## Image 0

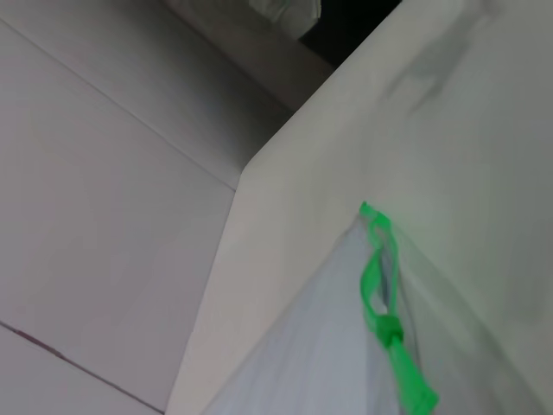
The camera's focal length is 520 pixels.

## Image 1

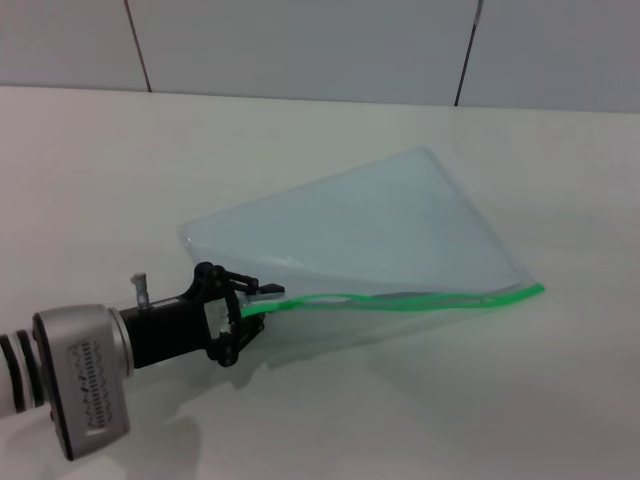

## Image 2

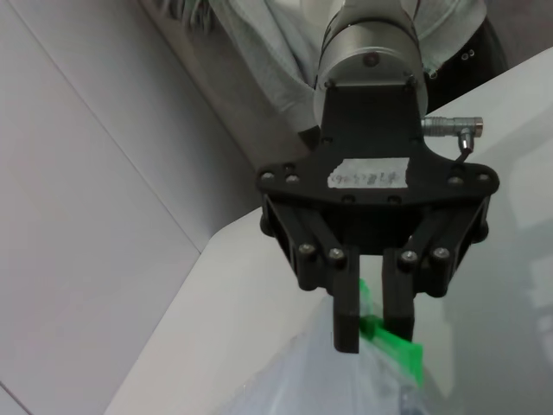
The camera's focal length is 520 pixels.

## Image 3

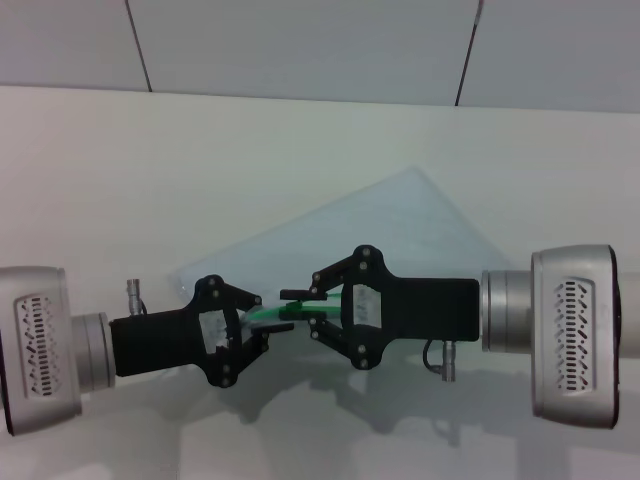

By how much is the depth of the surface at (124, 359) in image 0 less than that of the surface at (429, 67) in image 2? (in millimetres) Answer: 248 mm.
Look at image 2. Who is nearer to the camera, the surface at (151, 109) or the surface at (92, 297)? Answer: The surface at (92, 297).
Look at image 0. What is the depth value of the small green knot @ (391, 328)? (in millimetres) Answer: 308 mm.
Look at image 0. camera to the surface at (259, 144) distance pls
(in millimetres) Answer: 986 mm.
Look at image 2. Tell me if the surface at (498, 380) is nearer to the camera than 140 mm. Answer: No.
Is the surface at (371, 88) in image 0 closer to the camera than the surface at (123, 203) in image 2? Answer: Yes.
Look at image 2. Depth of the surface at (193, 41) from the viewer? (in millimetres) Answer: 1085 mm.
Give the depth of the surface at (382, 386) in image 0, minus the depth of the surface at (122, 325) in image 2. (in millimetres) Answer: -348 mm.
